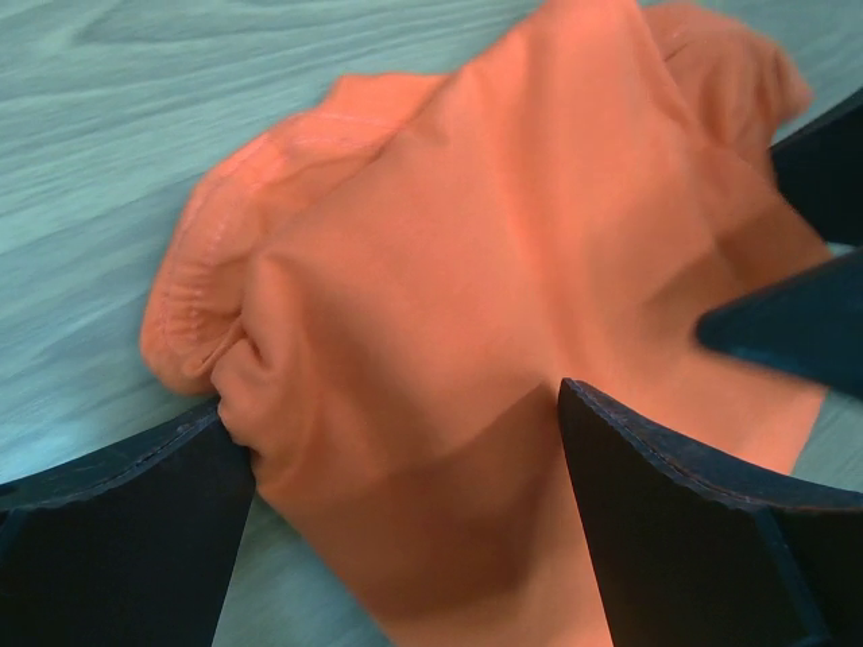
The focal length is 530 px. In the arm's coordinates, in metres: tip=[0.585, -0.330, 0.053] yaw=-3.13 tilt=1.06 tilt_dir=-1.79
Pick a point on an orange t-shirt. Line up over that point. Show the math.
Orange t-shirt: pixel (387, 279)
Where the gripper would land: (414, 388)
Gap right in the picture ≈ -0.012 m
Gap up in the picture ≈ 0.027 m
Picture right, in the arm's axes = (cos(yaw), sin(yaw)) = (cos(-3.13), sin(-3.13)) = (-1.000, -0.012)
Picture up, in the arm's axes = (-sin(yaw), cos(yaw)) = (0.012, -1.000)
Move = gap right × picture right + gap up × picture up = -0.012 × (-1.000, -0.012) + 0.027 × (0.012, -1.000) = (0.012, -0.027) m
New position = tip + move = (0.585, -0.330) + (0.012, -0.027) = (0.597, -0.357) m
Distance to move = √(0.012² + (-0.027)²) = 0.030 m
Lined up already (within 0.02 m)? 0.030 ≥ 0.02, so no
